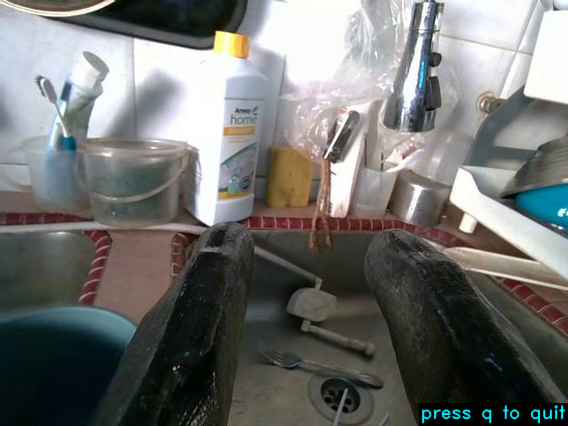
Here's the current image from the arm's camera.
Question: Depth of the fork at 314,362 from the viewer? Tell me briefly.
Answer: Roughly 49.4 cm.

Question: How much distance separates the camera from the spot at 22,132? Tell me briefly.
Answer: Estimated at 44.4 cm.

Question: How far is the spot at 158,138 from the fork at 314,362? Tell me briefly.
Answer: About 38.2 cm.

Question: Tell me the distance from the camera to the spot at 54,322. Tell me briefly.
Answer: It's about 17.8 cm away.

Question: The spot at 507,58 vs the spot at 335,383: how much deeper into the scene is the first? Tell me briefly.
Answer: My estimate is 12.2 cm.

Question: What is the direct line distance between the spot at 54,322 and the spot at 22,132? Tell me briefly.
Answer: Somewhere around 37.6 cm.

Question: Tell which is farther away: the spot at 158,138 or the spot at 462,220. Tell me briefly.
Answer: That would be the spot at 462,220.

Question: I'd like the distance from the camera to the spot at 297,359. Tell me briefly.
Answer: Its depth is about 49.1 cm.

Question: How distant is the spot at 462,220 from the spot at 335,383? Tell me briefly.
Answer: About 32.7 cm, straight-line.

